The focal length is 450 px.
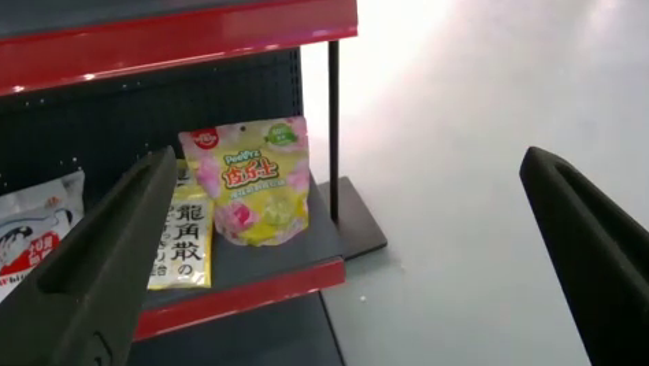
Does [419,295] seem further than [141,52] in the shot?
Yes

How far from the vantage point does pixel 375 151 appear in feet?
5.380

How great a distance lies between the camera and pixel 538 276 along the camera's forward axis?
1.272m

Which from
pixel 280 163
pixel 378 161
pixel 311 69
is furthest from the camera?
pixel 311 69

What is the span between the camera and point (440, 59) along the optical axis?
2048 mm

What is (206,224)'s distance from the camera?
0.714 metres

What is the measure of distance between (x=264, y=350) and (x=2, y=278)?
55.8cm

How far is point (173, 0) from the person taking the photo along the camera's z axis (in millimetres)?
360

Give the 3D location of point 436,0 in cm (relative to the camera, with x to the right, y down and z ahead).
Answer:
(60.7, -98.9, 244.0)

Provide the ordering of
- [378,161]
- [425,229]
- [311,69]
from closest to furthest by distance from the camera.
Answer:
1. [425,229]
2. [378,161]
3. [311,69]

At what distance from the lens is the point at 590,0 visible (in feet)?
8.054

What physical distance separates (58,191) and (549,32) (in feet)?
7.465

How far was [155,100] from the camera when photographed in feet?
2.476

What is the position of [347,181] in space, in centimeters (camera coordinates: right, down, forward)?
(7.4, -0.5, 146.3)

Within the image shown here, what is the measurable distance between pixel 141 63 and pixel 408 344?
3.240 feet

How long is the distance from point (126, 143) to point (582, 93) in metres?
1.821

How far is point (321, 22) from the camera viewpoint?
39.0 cm

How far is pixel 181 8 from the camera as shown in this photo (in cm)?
35.2

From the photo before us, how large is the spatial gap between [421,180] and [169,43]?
4.175 feet

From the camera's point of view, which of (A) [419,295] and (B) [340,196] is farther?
(B) [340,196]

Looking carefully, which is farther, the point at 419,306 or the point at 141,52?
the point at 419,306

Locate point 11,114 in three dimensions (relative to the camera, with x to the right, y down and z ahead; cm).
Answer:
(-49.0, -10.7, 68.9)

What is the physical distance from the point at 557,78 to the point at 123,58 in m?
2.020
